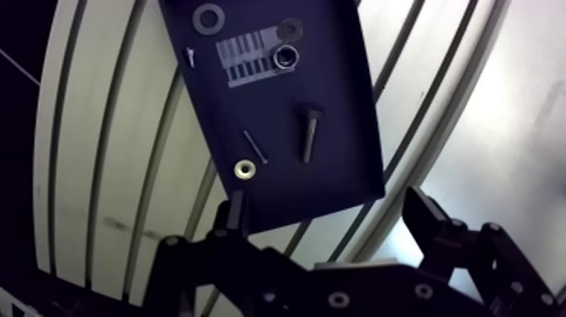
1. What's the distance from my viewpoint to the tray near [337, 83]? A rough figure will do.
0.24m, roughly.
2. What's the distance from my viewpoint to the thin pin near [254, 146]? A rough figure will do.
0.25m, roughly.
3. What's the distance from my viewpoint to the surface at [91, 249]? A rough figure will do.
0.31m, roughly.
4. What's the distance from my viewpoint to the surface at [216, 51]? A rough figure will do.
0.22m, roughly.
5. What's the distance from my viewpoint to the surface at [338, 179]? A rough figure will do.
0.28m, roughly.
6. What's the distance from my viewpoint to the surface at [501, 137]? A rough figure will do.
0.27m, roughly.
